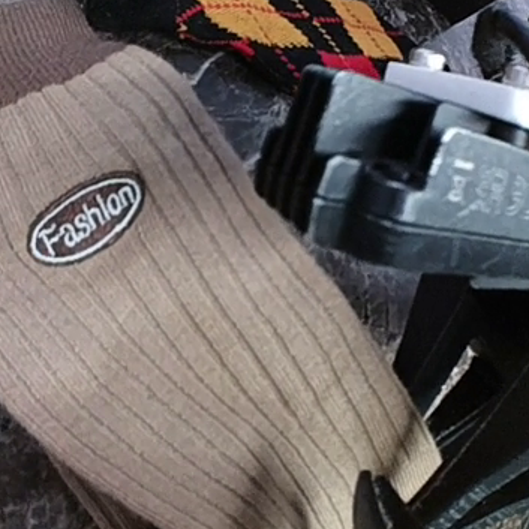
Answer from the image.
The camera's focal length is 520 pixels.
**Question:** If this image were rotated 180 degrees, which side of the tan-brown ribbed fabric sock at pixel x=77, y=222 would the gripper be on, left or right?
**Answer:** left

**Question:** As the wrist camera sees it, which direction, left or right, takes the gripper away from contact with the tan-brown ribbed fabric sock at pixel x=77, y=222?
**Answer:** right

